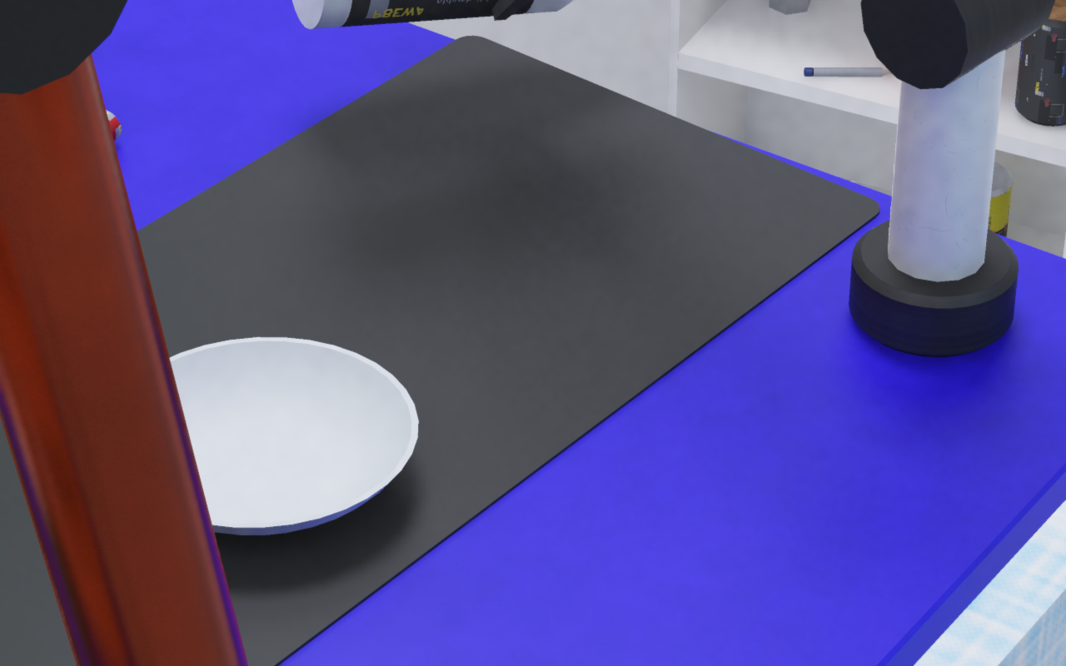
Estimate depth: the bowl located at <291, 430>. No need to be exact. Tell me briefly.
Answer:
Somewhere near 1.5 m.
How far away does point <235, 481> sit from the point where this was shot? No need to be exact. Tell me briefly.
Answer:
Roughly 1.5 m from the viewpoint.
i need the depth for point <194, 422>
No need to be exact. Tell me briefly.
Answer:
1.5 m from the camera.
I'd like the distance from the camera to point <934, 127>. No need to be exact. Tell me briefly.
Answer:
1.5 m.
